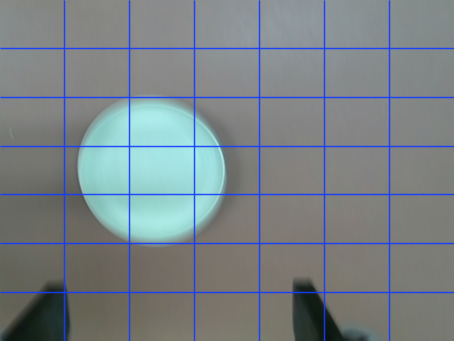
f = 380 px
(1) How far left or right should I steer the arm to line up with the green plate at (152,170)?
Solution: About 7.0 cm left, I think.
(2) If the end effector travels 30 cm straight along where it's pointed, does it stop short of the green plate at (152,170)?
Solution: yes
